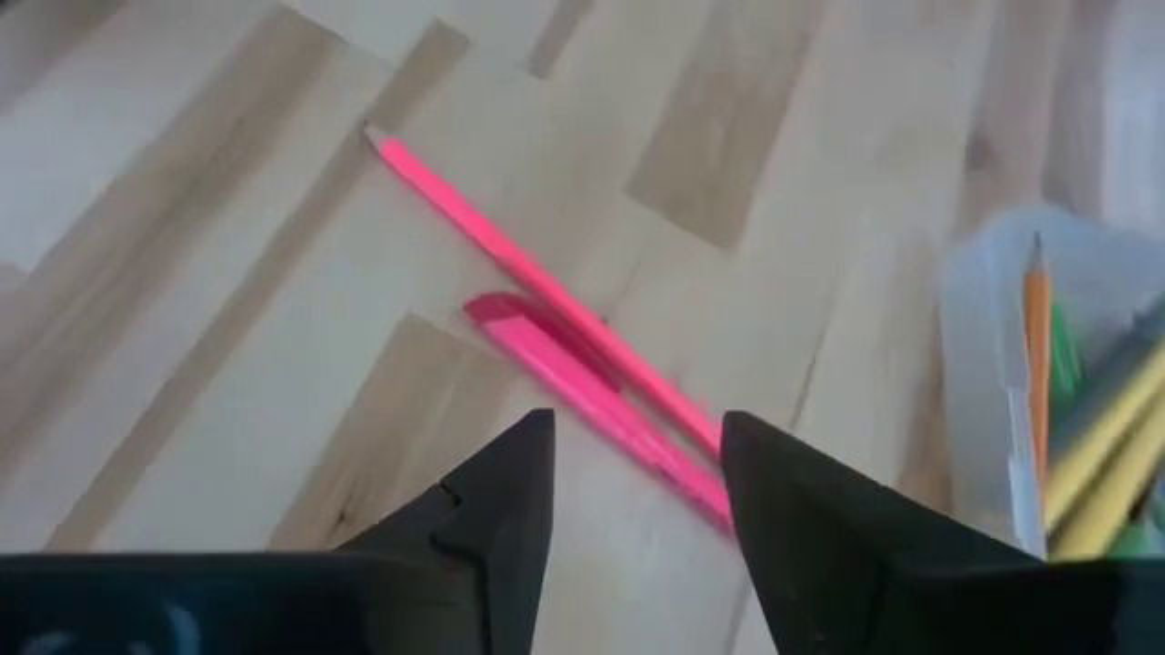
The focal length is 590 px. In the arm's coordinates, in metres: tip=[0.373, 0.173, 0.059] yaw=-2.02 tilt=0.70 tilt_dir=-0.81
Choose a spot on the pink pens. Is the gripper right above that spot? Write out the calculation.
Pink pens: pixel (545, 346)
Going straight down, the gripper lands at: (548, 463)
Gap right in the image ≈ -0.004 m
Gap up in the image ≈ 0.034 m
Image right, in the arm's axes = (cos(yaw), sin(yaw)) = (cos(-2.02), sin(-2.02)) = (-0.434, -0.901)
Image up, in the arm's axes = (-sin(yaw), cos(yaw)) = (0.901, -0.434)
Move = gap right × image right + gap up × image up = -0.004 × (-0.434, -0.901) + 0.034 × (0.901, -0.434) = (0.032, -0.011) m
New position = tip + move = (0.373, 0.173) + (0.032, -0.011) = (0.405, 0.162) m
Distance to move = √(0.032² + (-0.011)²) = 0.034 m
Lined up (within 0.02 m)? 0.034 ≥ 0.02, so no
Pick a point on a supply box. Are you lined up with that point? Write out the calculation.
Supply box: pixel (1074, 393)
Going straight down, the gripper lands at: (548, 463)
Gap right in the image ≈ 0.204 m
Gap up in the image ≈ 0.030 m
Image right, in the arm's axes = (cos(yaw), sin(yaw)) = (cos(-2.02), sin(-2.02)) = (-0.434, -0.901)
Image up, in the arm's axes = (-sin(yaw), cos(yaw)) = (0.901, -0.434)
Move = gap right × image right + gap up × image up = 0.204 × (-0.434, -0.901) + 0.030 × (0.901, -0.434) = (-0.062, -0.197) m
New position = tip + move = (0.373, 0.173) + (-0.062, -0.197) = (0.311, -0.024) m
Distance to move = √((-0.062)² + (-0.197)²) = 0.207 m
Lined up (within 0.02 m)? 0.207 ≥ 0.02, so no
